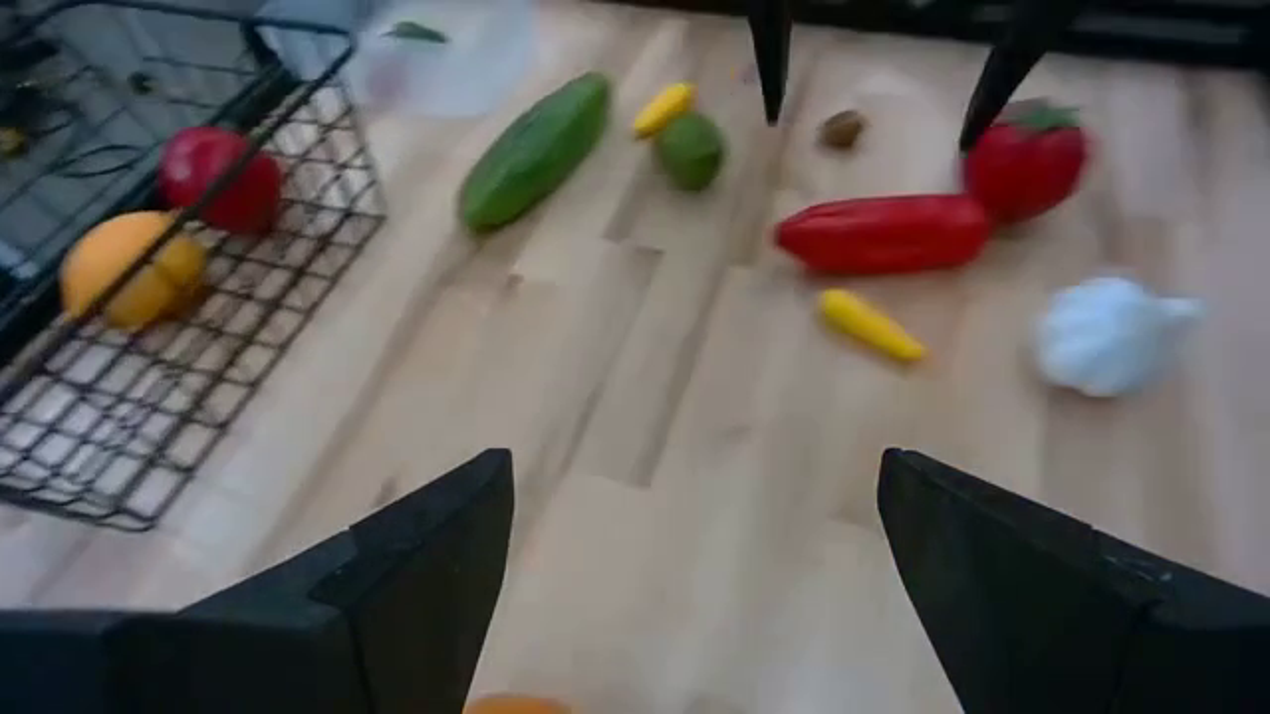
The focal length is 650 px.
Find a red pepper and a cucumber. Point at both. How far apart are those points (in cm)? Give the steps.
Red pepper: pixel (897, 235), depth: about 36.7 cm
Cucumber: pixel (548, 139), depth: about 42.8 cm
Difference in the image plane: about 22.2 cm
Depth difference = 42.8 - 36.7 = 6.1 cm
Distance = sqrt(difference in the image plane^2 + depth difference^2) = sqrt(22.2^2 + 6.1^2) = 23.0 cm
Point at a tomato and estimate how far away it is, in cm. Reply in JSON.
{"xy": [1024, 159], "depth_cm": 35.8}
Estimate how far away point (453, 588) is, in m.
0.081
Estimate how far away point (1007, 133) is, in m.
0.363
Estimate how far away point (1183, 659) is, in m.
0.053
